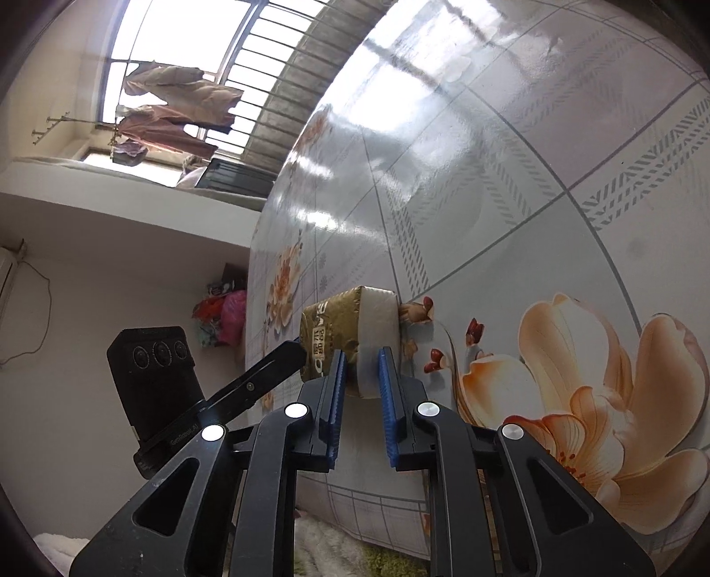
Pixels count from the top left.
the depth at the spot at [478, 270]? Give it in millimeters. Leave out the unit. 130
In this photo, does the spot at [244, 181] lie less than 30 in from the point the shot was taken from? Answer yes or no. No
